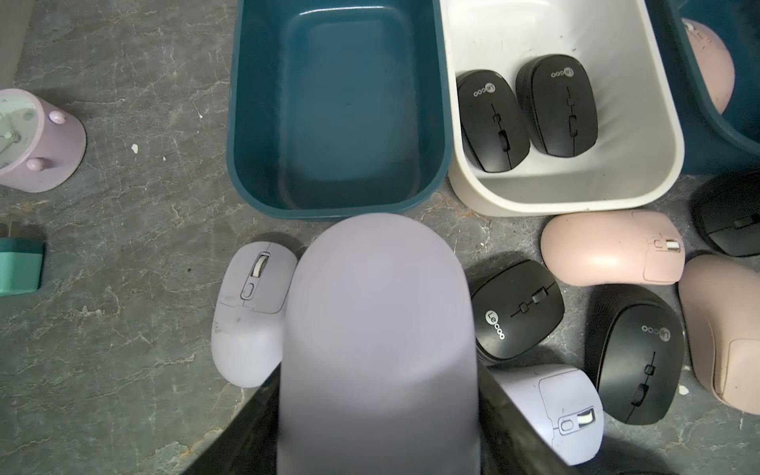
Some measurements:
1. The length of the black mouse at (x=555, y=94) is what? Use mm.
90mm
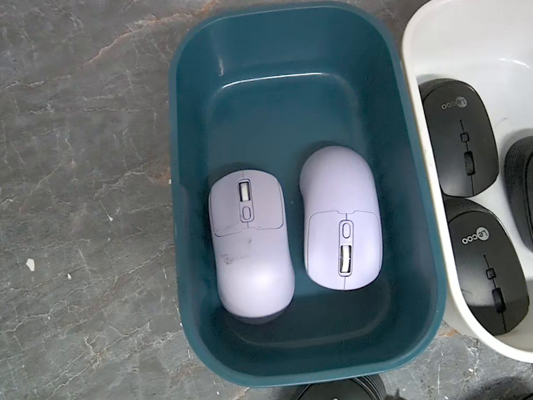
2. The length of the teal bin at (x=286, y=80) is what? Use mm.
247mm
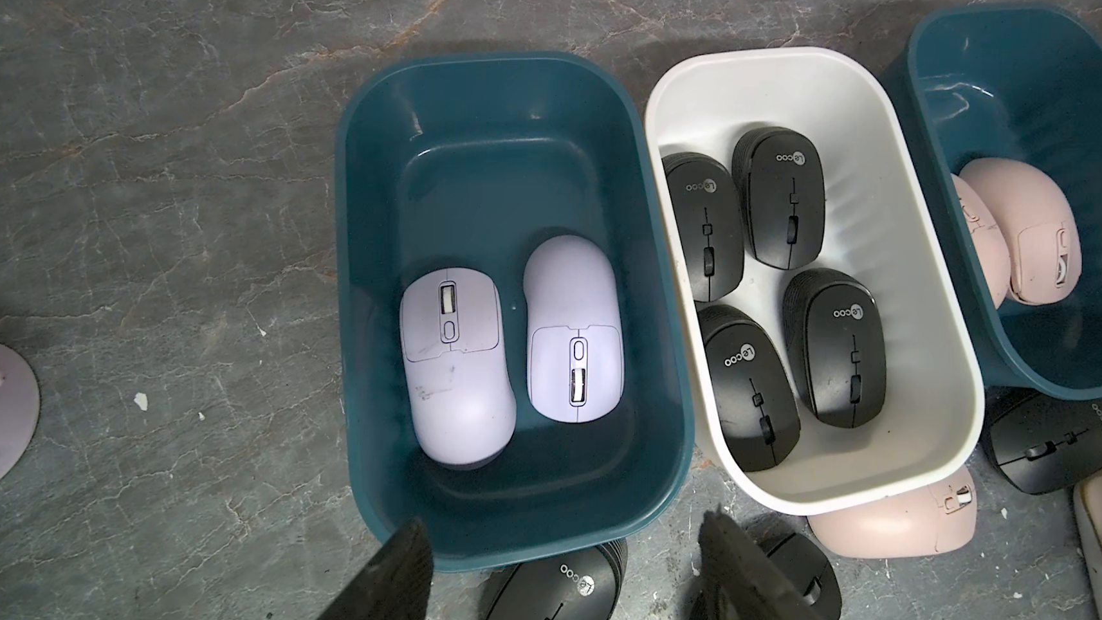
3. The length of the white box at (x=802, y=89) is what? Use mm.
251mm
